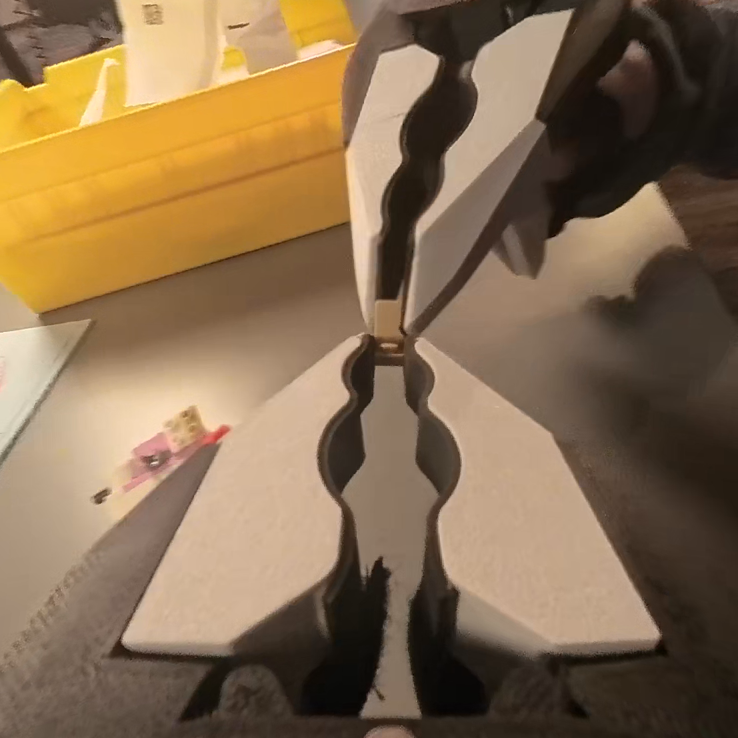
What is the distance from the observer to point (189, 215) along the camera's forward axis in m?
0.35

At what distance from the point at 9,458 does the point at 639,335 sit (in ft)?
1.03

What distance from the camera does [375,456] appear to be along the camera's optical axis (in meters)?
0.23

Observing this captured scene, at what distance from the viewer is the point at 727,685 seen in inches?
2.22

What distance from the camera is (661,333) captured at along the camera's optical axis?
0.23m

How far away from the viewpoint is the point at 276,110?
0.31 meters

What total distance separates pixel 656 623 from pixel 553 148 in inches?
4.94

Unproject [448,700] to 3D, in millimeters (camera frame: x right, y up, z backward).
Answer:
(24, -98, -152)

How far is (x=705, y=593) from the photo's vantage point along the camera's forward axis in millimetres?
67

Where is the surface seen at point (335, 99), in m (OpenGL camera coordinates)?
(-0.018, 0.151, -0.314)

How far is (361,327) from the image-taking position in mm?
289

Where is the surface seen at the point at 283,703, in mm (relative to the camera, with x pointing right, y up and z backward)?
(-9, -36, -56)

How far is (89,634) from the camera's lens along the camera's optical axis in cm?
6.5

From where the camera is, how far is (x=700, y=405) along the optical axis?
0.20 metres

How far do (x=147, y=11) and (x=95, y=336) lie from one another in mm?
205
